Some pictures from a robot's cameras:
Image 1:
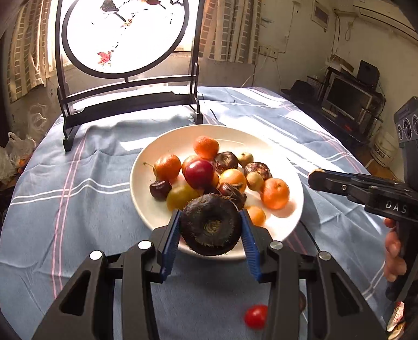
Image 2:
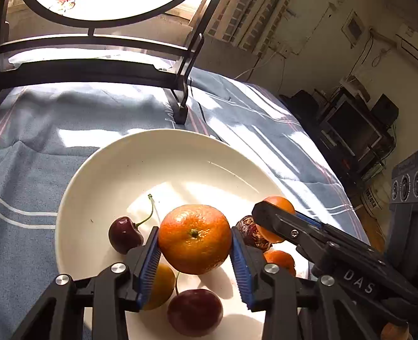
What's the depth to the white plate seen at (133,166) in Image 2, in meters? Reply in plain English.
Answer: In camera coordinates, the white plate seen at (133,166) in Image 2 has a depth of 0.194 metres.
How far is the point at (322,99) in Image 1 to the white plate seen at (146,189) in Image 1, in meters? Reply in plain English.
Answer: The straight-line distance between the point at (322,99) in Image 1 and the white plate seen at (146,189) in Image 1 is 1.737 metres.
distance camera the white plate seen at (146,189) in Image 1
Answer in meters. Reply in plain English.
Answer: From where the picture was taken, the white plate seen at (146,189) in Image 1 is about 0.221 metres away.
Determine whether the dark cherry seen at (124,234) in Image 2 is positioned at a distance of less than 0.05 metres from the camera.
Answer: no
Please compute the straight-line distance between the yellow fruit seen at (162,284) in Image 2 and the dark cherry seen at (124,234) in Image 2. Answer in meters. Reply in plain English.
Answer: The distance separating the yellow fruit seen at (162,284) in Image 2 and the dark cherry seen at (124,234) in Image 2 is roughly 0.046 metres.
